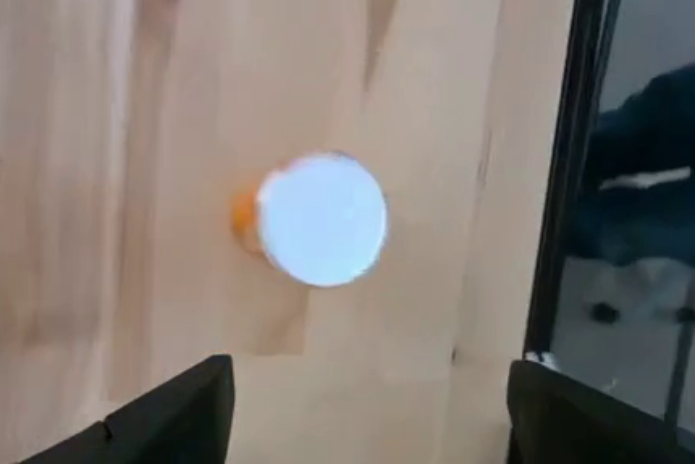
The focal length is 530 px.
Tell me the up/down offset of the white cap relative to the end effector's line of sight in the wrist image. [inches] 0.7 in up in the tool frame.
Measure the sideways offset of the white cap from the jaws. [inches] Looks like 0.5 in left.
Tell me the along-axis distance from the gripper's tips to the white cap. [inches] 3.2 in.
